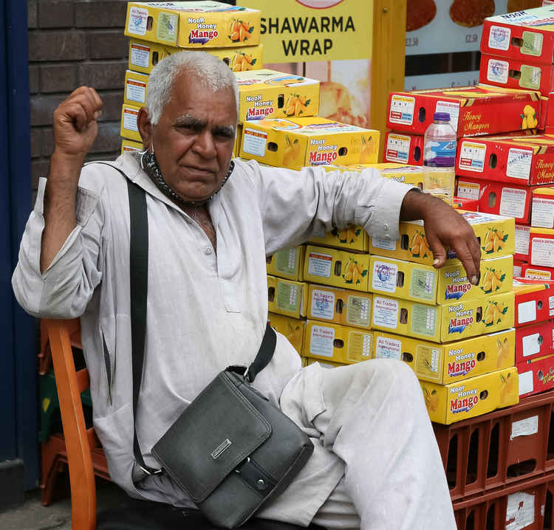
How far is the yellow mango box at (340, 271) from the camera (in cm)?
343.4
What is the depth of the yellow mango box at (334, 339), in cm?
348.8
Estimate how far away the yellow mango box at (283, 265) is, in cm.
355.7
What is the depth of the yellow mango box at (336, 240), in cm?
340.6
